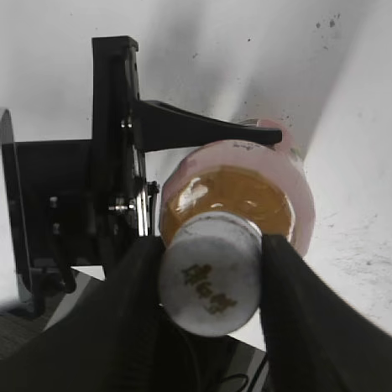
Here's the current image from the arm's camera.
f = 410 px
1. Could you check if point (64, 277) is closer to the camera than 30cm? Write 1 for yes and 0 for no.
1
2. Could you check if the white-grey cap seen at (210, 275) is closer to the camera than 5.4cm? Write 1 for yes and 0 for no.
0
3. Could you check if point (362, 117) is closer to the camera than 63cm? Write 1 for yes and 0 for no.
1
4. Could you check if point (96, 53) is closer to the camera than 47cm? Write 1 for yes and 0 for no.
1
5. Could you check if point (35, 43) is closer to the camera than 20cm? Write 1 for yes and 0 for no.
0
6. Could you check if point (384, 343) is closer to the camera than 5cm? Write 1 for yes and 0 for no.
0
